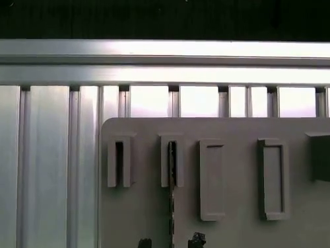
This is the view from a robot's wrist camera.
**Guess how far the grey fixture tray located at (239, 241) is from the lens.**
approx. 19.6 centimeters

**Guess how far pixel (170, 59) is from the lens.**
approx. 21.2 centimeters

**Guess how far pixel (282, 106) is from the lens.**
approx. 21.5 centimeters

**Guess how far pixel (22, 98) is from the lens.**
approx. 20.4 centimeters

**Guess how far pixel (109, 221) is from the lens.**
approx. 19.2 centimeters

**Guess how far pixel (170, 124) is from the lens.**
approx. 20.1 centimeters

